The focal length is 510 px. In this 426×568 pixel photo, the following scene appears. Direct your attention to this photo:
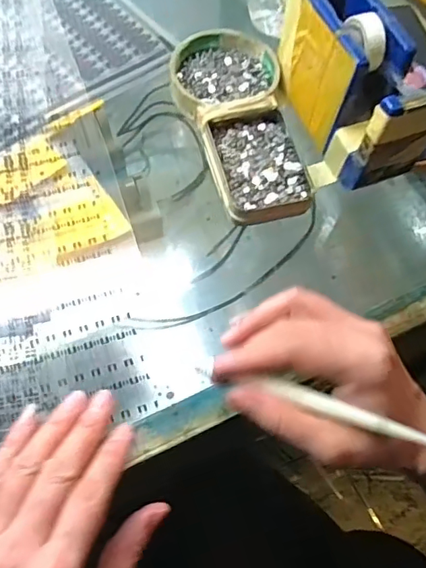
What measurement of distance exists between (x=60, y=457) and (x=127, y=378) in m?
0.064

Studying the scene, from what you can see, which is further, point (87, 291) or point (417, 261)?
point (417, 261)

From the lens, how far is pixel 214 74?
422 millimetres

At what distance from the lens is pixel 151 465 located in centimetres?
47.6

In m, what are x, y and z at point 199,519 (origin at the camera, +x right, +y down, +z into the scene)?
(-0.013, 0.226, 0.468)

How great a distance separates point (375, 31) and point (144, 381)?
0.873ft

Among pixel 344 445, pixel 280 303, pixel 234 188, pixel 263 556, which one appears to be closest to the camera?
pixel 344 445

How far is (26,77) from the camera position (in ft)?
1.327

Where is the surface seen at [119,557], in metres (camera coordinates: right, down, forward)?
(-0.049, 0.143, 0.252)

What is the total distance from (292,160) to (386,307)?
126 millimetres

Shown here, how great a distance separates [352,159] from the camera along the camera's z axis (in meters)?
0.364

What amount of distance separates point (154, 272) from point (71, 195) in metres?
0.083

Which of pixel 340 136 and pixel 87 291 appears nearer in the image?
pixel 87 291

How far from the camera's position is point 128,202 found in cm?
50.4

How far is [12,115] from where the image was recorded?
38.5cm

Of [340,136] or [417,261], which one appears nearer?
[340,136]

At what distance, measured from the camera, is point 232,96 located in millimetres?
412

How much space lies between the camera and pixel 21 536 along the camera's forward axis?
0.220 meters

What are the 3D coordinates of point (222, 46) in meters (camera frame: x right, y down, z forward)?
(0.006, -0.191, 0.434)

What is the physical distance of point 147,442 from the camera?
0.294 m

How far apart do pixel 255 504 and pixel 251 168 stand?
306 mm

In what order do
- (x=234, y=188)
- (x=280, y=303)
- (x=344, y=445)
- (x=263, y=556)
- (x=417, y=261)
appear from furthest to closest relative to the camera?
1. (x=417, y=261)
2. (x=263, y=556)
3. (x=234, y=188)
4. (x=280, y=303)
5. (x=344, y=445)

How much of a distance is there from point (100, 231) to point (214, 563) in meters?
0.326
